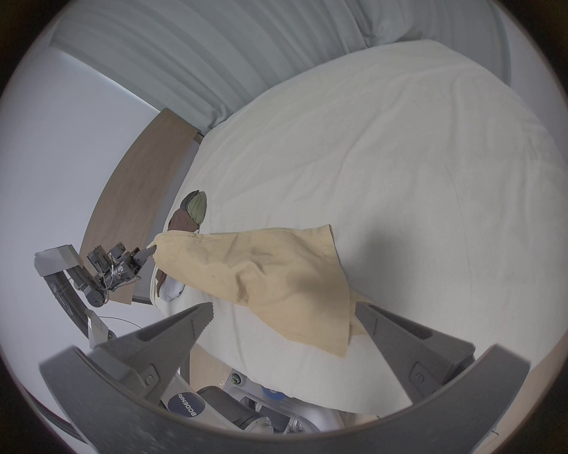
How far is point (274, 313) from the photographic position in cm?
22.2

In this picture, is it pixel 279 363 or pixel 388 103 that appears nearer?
pixel 279 363

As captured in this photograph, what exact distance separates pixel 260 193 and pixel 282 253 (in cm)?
23.6

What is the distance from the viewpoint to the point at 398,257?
0.191 meters

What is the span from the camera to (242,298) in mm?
255

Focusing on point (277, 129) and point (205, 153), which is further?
point (205, 153)

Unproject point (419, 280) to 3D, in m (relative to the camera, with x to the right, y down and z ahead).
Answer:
(0.190, 0.074, 0.163)

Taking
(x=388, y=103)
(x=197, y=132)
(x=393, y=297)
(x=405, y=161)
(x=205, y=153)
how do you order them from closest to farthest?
(x=393, y=297) < (x=405, y=161) < (x=388, y=103) < (x=205, y=153) < (x=197, y=132)

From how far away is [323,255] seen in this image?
242mm

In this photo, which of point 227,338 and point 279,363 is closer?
point 279,363

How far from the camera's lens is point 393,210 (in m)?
0.215

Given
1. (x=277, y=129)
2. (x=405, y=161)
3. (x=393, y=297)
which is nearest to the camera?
(x=393, y=297)

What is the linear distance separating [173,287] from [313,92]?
961mm

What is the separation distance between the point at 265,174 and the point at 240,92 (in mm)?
1019

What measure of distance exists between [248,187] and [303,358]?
45.5cm

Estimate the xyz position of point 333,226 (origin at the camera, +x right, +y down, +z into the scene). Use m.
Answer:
(0.090, -0.002, 0.269)

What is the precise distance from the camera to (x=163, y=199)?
0.921 m

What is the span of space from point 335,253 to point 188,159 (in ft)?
4.569

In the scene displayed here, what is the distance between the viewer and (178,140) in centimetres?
102.3

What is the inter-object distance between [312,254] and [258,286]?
0.321ft

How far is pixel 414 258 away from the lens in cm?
17.7

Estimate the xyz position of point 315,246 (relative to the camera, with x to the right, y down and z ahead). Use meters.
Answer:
(0.057, 0.034, 0.265)

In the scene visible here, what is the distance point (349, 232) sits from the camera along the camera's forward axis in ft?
0.814
